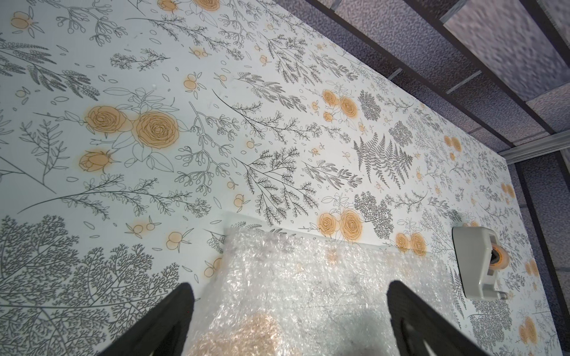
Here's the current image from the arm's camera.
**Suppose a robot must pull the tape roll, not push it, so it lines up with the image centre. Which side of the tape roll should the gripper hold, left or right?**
left

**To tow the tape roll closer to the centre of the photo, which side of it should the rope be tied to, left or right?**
left

